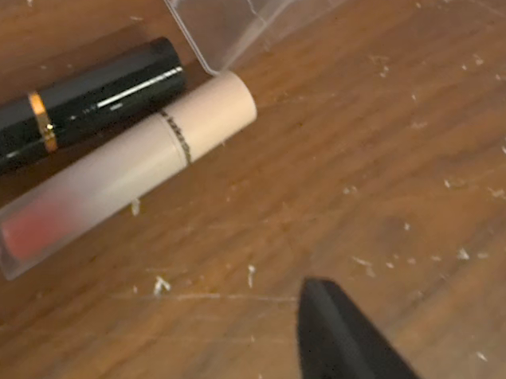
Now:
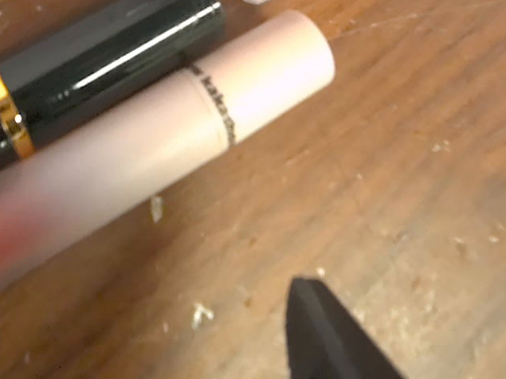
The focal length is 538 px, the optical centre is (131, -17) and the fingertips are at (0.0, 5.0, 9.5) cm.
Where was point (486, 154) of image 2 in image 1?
[386, 201]
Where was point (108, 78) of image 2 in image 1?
[106, 109]
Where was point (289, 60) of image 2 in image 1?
[225, 108]
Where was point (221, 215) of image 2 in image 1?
[180, 217]
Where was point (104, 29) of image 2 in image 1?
[105, 77]
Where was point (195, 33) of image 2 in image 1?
[163, 86]
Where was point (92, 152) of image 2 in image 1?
[96, 166]
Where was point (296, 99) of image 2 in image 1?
[228, 135]
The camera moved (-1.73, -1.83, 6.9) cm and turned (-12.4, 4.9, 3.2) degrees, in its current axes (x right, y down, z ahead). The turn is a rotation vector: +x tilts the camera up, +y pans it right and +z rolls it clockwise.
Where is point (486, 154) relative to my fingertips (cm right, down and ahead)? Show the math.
In image 1: (386, 201)
Lens distortion: small
With the camera's turn undone = (386, 201) rotated by (12.4, -4.9, -3.2) degrees = (327, 58)
Disparity in x = 327 - 486 = -159 px
Pixels from centre = 327 - 131 = 196 px
Depth = (focal length · move right - pixels from centre · move ahead) / disparity = (538 · (-1.73) - 196 · 6.9) / (-159) = (-930.74 - 1352.4) / (-159) = -2283.14 / (-159) = 14.4 cm
Right of the camera ≈ 9.5 cm
Down from the camera ≈ 4.2 cm
From the fingertips = (right, down, depth) - fingertips = (9.5, 4.2, 14.4) - (0.0, 5.0, 9.5) = (9.5, -0.8, 4.9) cm
Would closing now pinch that exact spot? no
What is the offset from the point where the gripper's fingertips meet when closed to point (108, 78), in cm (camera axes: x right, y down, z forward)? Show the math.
In image 1: (106, 109)
Lens distortion: small, but non-square pixels can throw off triangulation
Estimated depth ≈ 11.1 cm
Right of the camera ≈ -0.5 cm
Down from the camera ≈ 1.8 cm
From the fingertips = (right, down, depth) - fingertips = (-0.5, 1.8, 11.1) - (0.0, 5.0, 9.5) = (-0.5, -3.2, 1.6) cm
Would closing now pinch that exact spot? no
